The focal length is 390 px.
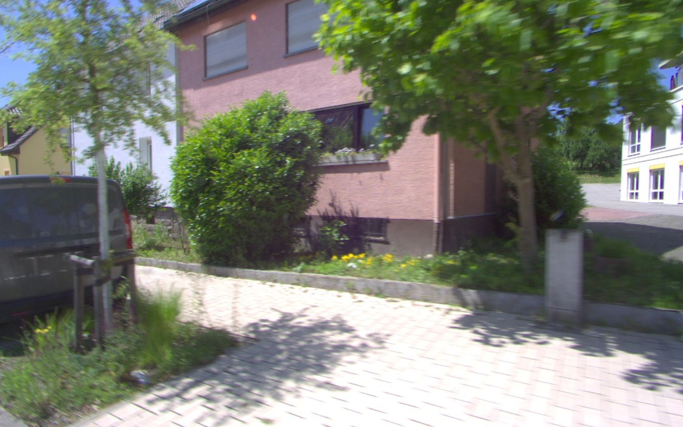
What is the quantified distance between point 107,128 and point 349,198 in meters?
6.08

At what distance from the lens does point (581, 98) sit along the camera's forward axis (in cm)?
359

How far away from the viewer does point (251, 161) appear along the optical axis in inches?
282

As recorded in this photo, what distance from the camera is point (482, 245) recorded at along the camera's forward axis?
8585 millimetres

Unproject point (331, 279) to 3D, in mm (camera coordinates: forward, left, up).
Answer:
(6096, 147, -987)

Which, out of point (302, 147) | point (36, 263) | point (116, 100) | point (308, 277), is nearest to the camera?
point (116, 100)

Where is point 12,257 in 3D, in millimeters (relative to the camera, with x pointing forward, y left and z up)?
(4272, 3588, -463)

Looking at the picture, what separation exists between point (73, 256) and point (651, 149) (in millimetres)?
35413

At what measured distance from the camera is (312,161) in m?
7.79

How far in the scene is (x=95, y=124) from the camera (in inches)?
148

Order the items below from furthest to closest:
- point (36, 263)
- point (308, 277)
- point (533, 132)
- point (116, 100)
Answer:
point (308, 277), point (533, 132), point (36, 263), point (116, 100)

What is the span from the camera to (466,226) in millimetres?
8296

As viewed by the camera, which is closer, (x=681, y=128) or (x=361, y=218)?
(x=681, y=128)

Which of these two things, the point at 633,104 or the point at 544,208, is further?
the point at 544,208

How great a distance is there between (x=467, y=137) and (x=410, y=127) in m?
0.80

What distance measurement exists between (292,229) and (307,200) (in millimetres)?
706

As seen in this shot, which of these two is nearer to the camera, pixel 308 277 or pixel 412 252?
pixel 308 277

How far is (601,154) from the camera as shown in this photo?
226ft

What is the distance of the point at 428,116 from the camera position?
5.30 metres

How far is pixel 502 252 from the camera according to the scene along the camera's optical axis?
8.30 m

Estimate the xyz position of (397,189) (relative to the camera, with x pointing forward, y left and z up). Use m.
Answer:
(8.39, -1.20, 0.50)

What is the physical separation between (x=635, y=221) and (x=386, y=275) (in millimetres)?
14390

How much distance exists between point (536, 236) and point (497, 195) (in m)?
5.09
